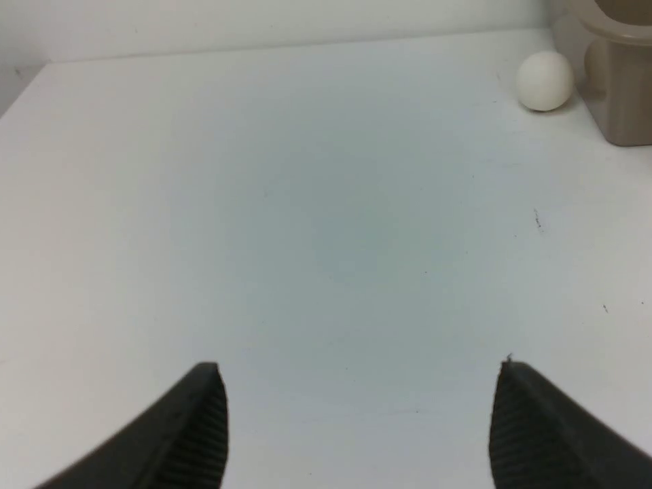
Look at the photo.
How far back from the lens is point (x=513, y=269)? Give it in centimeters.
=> 33.2
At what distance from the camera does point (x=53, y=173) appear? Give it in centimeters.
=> 44.7
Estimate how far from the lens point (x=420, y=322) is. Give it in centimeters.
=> 31.1
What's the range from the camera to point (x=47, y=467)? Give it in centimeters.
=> 27.1
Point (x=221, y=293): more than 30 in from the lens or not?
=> no
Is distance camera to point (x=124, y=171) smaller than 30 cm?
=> no
